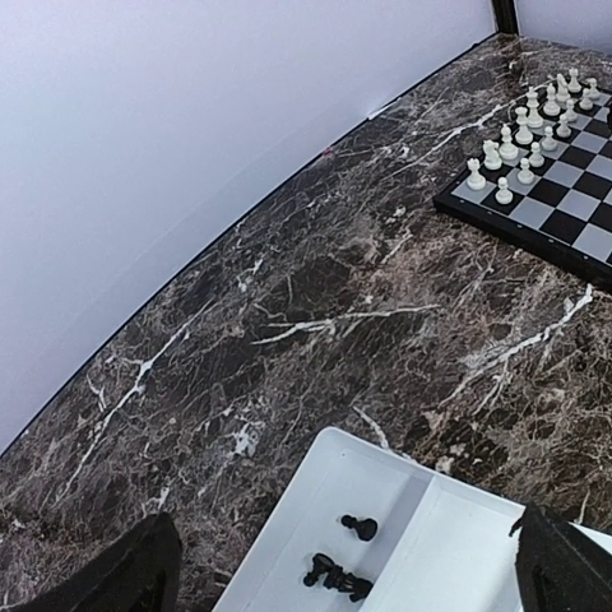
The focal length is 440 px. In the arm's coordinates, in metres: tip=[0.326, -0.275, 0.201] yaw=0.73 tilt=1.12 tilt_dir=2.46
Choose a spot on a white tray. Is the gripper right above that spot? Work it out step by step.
White tray: at (441, 553)
Spot straight below the gripper: (442, 575)
Offset right in the picture: about 0.001 m
Offset up in the picture: about 0.014 m
Picture right, in the arm's axes = (cos(yaw), sin(yaw)) = (cos(0.73), sin(0.73)) = (0.745, 0.667)
Picture up, in the arm's axes = (-sin(yaw), cos(yaw)) = (-0.667, 0.745)
Move = offset right * picture right + offset up * picture up = 0.001 * (0.745, 0.667) + 0.014 * (-0.667, 0.745) = (-0.009, 0.011) m
Goal = tip + move = (0.326, -0.275) + (-0.009, 0.011) = (0.317, -0.264) m
Length of the move = sqrt((-0.009)^2 + 0.011^2) = 0.014 m
Lined up (within 0.02 m)? 0.014 < 0.02, so yes
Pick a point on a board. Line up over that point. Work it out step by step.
Board: at (599, 213)
Spot straight below the gripper: (442, 575)
Offset right in the picture: about 0.178 m
Offset up in the picture: about 0.250 m
Picture right, in the arm's axes = (cos(yaw), sin(yaw)) = (cos(0.73), sin(0.73)) = (0.745, 0.667)
Picture up, in the arm's axes = (-sin(yaw), cos(yaw)) = (-0.667, 0.745)
Move = offset right * picture right + offset up * picture up = 0.178 * (0.745, 0.667) + 0.250 * (-0.667, 0.745) = (-0.034, 0.305) m
Goal = tip + move = (0.326, -0.275) + (-0.034, 0.305) = (0.292, 0.030) m
Length of the move = sqrt((-0.034)^2 + 0.305^2) = 0.307 m
Already lined up (within 0.02 m)? 0.307 >= 0.02, so no
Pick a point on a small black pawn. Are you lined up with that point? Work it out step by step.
Small black pawn: at (365, 528)
Spot straight below the gripper: (442, 575)
Offset right in the picture: about -0.046 m
Offset up in the picture: about 0.036 m
Picture right, in the arm's axes = (cos(yaw), sin(yaw)) = (cos(0.73), sin(0.73)) = (0.745, 0.667)
Picture up, in the arm's axes = (-sin(yaw), cos(yaw)) = (-0.667, 0.745)
Move = offset right * picture right + offset up * picture up = -0.046 * (0.745, 0.667) + 0.036 * (-0.667, 0.745) = (-0.058, -0.004) m
Goal = tip + move = (0.326, -0.275) + (-0.058, -0.004) = (0.268, -0.279) m
Length of the move = sqrt((-0.058)^2 + (-0.004)^2) = 0.058 m
Lined up (within 0.02 m)? 0.058 >= 0.02, so no
